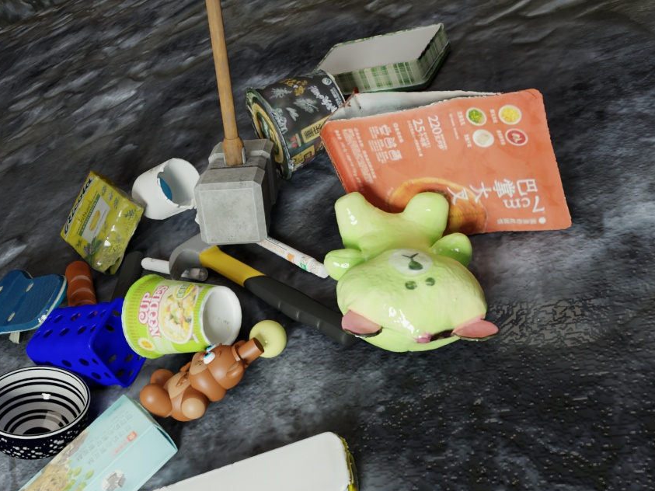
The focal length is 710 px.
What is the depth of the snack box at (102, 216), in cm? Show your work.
Edges: (118, 187), (84, 260)
True size: about 12.4 cm
Apparent size = sqrt((118 - 84)^2 + (260 - 187)^2) = 81 px
Distance from the camera = focal length * true size / apparent size = 710 * 12.4 / 81 = 108.7 cm
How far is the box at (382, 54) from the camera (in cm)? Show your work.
Edges: (316, 69), (448, 43)
True size: about 20.9 cm
Apparent size = sqrt((448 - 316)^2 + (69 - 43)^2) = 135 px
Distance from the camera = focal length * true size / apparent size = 710 * 20.9 / 135 = 109.9 cm
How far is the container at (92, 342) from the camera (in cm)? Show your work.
Edges: (29, 357), (143, 357)
True size: about 13.9 cm
Apparent size = 143 - 29 = 114 px
Distance from the camera = focal length * true size / apparent size = 710 * 13.9 / 114 = 86.6 cm
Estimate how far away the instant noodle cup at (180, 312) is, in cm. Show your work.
Edges: (121, 316), (241, 316)
True size: about 13.6 cm
Apparent size = 241 - 121 = 120 px
Distance from the camera = focal length * true size / apparent size = 710 * 13.6 / 120 = 80.5 cm
